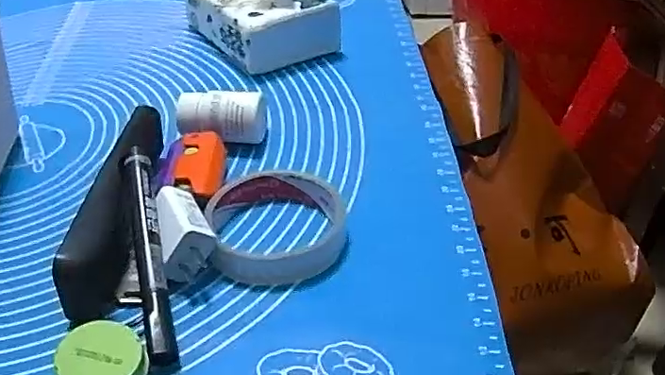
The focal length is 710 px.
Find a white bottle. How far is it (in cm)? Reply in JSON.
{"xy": [220, 116], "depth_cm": 48.6}
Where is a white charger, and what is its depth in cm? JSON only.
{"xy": [183, 234], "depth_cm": 39.3}
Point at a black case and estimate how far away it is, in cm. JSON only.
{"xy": [98, 230], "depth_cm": 38.5}
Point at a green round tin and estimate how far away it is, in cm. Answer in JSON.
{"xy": [102, 364], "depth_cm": 35.3}
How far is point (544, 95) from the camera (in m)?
1.06
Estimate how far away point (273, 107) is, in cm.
54.2
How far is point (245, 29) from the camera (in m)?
0.54
